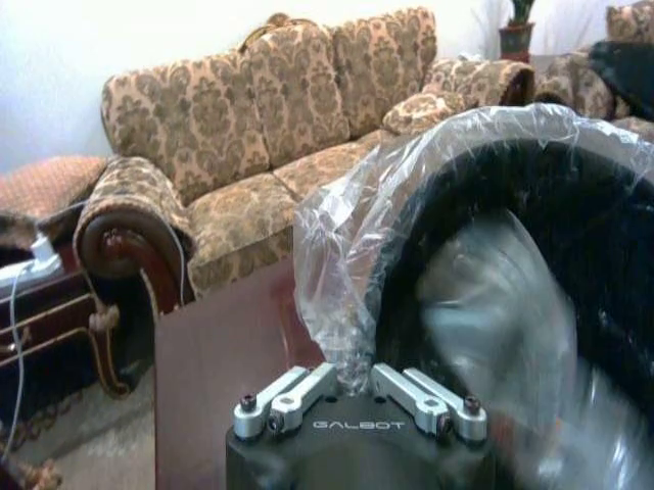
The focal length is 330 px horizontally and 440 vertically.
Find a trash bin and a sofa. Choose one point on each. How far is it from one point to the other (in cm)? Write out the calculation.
Trash bin: pixel (531, 265), depth ~ 27.0 cm
Sofa: pixel (285, 132), depth ~ 194.9 cm
Offset across the image ~ 67.8 cm
Depth offset = 194.9 - 27.0 = 167.9 cm
Total distance = sqrt(offset across the image**2 + depth offset**2) = sqrt(67.8**2 + 167.9**2) = 181.1 cm
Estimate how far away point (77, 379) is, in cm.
152.5
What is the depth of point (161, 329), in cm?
88.4
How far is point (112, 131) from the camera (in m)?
1.626
